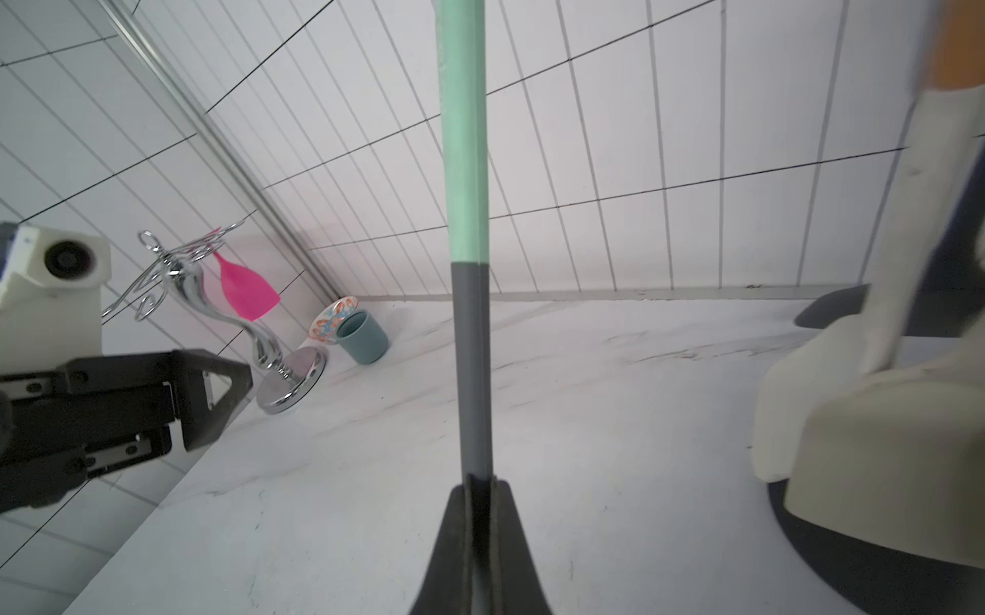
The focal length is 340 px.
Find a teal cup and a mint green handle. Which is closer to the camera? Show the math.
Teal cup: at (360, 336), depth ~ 61.0 cm
Mint green handle: at (470, 244), depth ~ 7.0 cm
Compare the depths: 7.0 < 61.0
Closer to the camera: mint green handle
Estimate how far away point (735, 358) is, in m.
0.376
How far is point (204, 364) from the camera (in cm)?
23.0
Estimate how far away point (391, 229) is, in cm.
68.8
